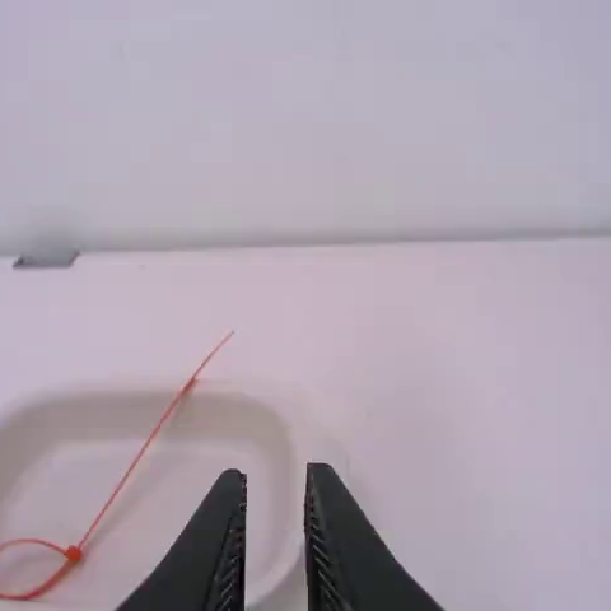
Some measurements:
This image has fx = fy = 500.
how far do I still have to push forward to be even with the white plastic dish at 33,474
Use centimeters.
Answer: About 16.2 centimeters
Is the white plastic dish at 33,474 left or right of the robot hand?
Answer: Left
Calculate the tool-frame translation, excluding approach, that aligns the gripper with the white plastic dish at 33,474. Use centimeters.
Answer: Left 15.1 centimeters, down 15.3 centimeters
